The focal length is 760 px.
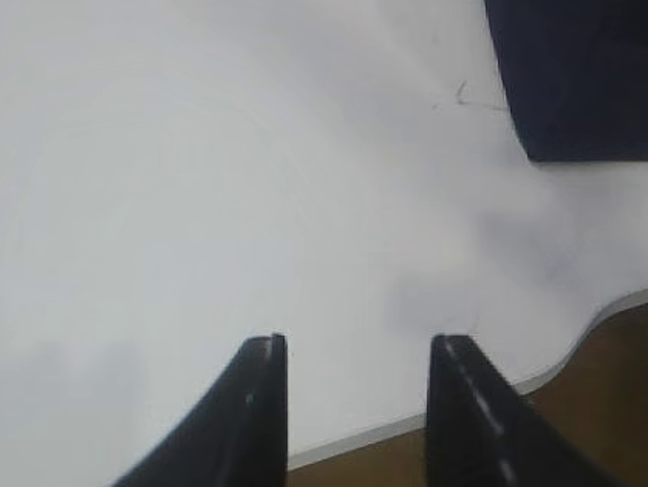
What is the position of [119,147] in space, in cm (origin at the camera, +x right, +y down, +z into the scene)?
(-12.5, -5.9, 46.7)

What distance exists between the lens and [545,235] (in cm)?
40.1

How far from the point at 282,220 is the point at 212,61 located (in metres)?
0.143

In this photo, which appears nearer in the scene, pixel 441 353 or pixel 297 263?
pixel 441 353

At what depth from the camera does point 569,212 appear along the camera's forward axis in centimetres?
40.7

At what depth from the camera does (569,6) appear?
361mm

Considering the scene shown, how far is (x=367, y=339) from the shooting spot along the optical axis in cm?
38.1

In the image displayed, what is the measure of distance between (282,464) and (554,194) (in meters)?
0.334

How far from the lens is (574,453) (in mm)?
85

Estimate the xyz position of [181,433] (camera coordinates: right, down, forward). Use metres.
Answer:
(-0.016, 0.022, 0.090)

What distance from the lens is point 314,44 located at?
50.1 cm

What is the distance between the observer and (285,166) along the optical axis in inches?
17.55

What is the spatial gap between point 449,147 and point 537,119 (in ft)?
0.181

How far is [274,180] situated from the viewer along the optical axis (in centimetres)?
44.1

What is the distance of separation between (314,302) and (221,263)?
5.7 centimetres

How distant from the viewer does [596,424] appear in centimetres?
111.3

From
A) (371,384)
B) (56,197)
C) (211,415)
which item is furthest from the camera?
(56,197)

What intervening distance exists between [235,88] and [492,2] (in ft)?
0.561

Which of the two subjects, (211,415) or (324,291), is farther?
(324,291)

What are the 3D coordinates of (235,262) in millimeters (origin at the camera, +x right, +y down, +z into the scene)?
(-47, 10, 413)

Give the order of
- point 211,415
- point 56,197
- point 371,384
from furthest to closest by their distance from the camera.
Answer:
point 56,197 > point 371,384 > point 211,415

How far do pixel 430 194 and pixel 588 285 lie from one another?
9.7cm

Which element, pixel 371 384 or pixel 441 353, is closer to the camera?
pixel 441 353
